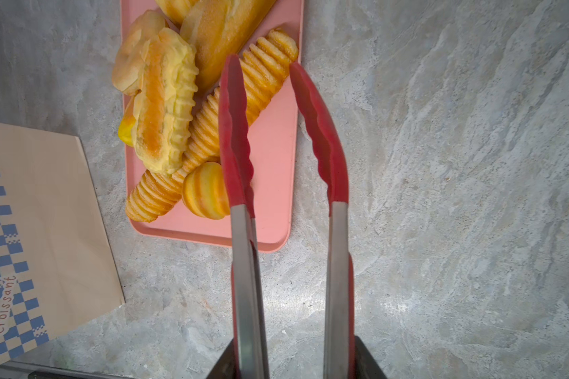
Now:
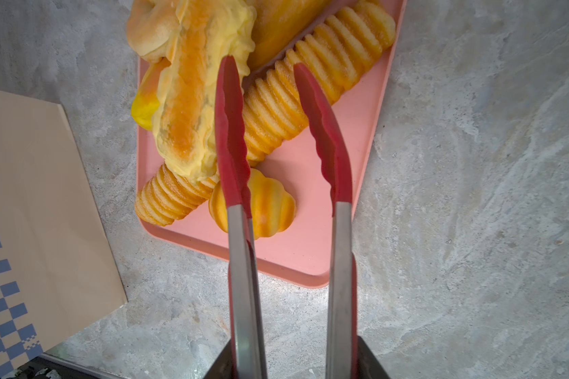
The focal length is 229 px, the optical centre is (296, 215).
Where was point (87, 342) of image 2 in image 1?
[92, 348]
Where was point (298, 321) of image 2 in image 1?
[267, 287]
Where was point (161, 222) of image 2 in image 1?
[147, 219]
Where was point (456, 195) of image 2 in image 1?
[367, 157]
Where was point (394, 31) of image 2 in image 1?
[296, 47]
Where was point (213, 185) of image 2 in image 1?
[182, 180]
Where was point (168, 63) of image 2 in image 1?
[139, 91]
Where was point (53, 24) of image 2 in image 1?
[59, 83]
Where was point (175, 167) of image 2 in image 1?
[150, 165]
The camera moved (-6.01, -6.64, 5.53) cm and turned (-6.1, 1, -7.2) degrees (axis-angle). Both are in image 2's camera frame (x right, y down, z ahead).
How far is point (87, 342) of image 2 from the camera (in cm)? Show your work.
Match in image 1: (92, 348)
Lens distortion: small, but non-square pixels can throw off triangulation
Estimated depth: about 39.6 cm
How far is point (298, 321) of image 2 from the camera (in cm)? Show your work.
Match in image 1: (267, 287)
Lens distortion: small, but non-square pixels can throw off triangulation
Estimated depth: about 28.2 cm
